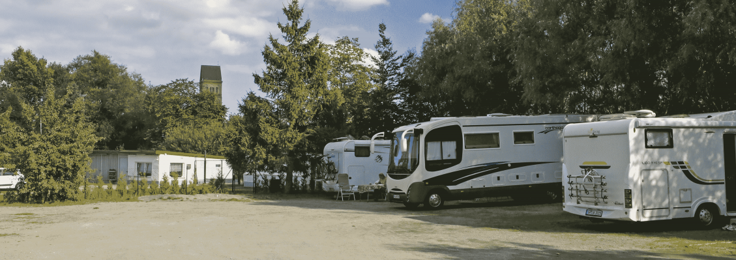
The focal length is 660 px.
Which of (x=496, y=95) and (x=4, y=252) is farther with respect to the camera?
(x=496, y=95)

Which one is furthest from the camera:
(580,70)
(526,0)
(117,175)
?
(117,175)

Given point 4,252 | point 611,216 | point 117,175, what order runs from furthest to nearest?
1. point 117,175
2. point 611,216
3. point 4,252

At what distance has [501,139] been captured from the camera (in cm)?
1894

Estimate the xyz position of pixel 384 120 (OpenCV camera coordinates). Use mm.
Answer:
(952, -564, 37784)

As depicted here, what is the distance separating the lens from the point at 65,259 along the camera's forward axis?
943 cm

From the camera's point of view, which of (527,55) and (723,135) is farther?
(527,55)

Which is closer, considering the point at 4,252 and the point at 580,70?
the point at 4,252

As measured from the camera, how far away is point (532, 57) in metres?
20.0

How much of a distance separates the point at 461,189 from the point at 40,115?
14574 millimetres

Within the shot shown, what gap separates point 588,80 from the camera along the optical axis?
756 inches

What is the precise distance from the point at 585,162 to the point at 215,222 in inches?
323

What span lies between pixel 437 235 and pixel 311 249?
3.17 m

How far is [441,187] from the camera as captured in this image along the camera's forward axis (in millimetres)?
18814

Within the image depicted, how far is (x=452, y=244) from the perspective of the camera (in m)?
11.5

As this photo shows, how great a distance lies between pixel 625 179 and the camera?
40.9 ft

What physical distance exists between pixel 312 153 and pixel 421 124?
1088 centimetres

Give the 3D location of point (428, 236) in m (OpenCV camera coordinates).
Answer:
(1.14, 2.01, 12.58)

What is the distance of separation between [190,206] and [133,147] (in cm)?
4758

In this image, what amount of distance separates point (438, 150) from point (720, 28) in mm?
7603

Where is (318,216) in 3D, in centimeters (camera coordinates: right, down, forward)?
(-128, 221, 1703)

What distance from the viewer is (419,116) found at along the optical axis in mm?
36830

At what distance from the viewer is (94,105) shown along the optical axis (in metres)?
58.9
